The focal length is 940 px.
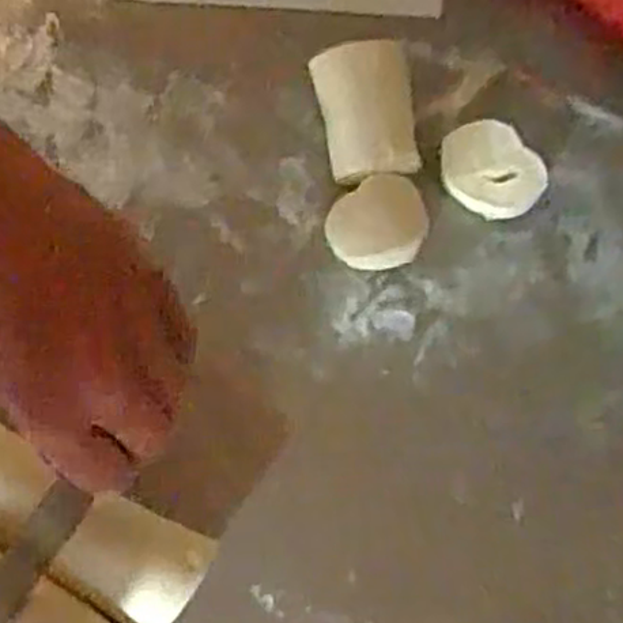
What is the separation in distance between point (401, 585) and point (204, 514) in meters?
0.103

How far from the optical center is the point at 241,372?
48.1cm

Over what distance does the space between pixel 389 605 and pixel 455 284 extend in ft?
0.562

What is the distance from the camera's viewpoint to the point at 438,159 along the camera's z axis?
20.93 inches

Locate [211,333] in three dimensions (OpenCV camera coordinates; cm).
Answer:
(-5.3, 1.2, 49.1)

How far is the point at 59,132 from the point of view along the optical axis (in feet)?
1.711

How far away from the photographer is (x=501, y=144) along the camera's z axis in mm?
520

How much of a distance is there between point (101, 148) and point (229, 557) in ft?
0.777

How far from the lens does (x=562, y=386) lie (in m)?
0.509

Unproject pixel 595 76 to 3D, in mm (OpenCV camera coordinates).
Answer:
(154, -130, 563)

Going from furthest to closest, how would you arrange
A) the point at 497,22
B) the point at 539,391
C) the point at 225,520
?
the point at 497,22, the point at 539,391, the point at 225,520

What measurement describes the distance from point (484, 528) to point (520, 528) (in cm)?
1.7

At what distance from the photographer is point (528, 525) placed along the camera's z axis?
0.489 meters

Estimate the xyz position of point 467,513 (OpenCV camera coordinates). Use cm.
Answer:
(7.6, 10.1, 48.6)

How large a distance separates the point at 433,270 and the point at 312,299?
68 millimetres

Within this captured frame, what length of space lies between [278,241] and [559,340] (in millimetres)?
155

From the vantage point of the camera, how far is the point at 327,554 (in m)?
0.470

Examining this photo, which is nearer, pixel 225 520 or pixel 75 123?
pixel 225 520

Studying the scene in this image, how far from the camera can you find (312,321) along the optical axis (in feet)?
1.642

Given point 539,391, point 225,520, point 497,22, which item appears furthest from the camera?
point 497,22

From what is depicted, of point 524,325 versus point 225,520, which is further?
point 524,325

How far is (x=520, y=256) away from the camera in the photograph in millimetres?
535

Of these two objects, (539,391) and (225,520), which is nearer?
(225,520)
